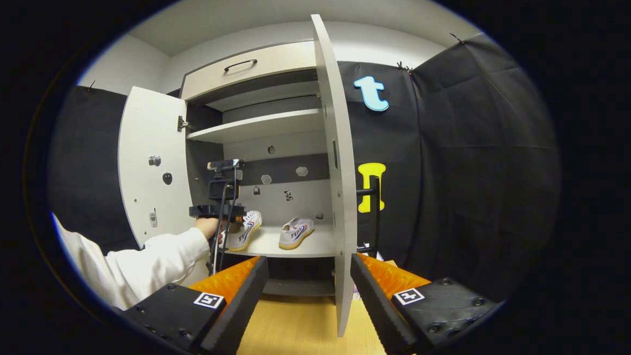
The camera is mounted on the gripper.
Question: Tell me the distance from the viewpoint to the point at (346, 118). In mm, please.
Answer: 181

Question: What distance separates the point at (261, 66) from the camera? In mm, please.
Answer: 407

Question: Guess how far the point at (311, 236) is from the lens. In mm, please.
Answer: 579

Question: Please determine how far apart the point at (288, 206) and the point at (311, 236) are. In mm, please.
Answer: 207

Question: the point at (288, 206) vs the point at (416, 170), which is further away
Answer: point at (416, 170)

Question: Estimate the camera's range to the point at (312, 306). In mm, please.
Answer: 506

